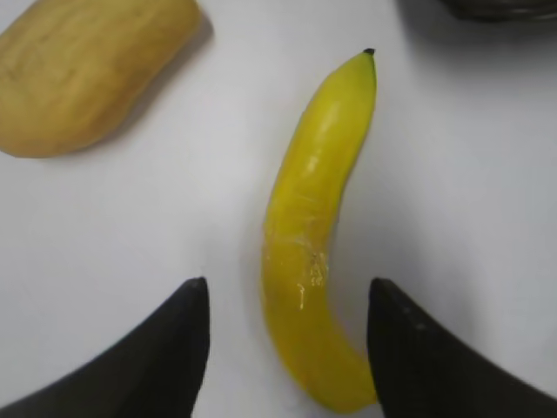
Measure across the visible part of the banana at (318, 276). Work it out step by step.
True size ≈ 13.1 cm
Edge pixels: (318, 401), (319, 87)
Size in the image = √((319 - 318)² + (401 - 87)²) = 314 px
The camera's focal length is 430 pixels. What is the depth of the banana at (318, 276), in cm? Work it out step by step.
Depth = focal length × true size / size in the image = 430 × 13.1 / 314 = 17.9 cm
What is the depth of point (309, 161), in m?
0.172
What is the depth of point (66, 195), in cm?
19.5
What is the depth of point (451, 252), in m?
0.204
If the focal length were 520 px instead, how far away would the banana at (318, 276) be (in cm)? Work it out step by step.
Depth = focal length × true size / size in the image = 520 × 13.1 / 314 = 21.7 cm
